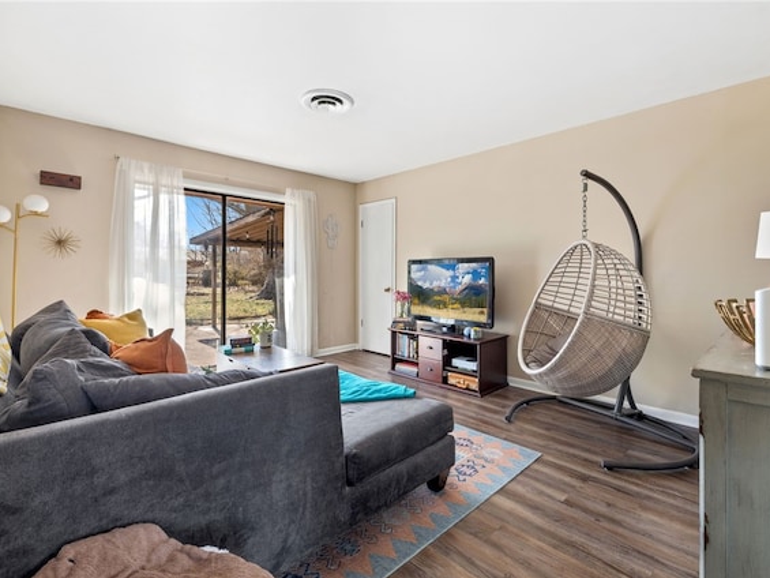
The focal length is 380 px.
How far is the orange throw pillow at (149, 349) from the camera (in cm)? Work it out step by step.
Opposite edges: (111, 354), (185, 354)
True span ≈ 28.9 cm
Apparent span = 185 − 111 = 74 px
Distance = focal length × true span ÷ apparent span = 380 × 28.9 ÷ 74 = 148.4 cm
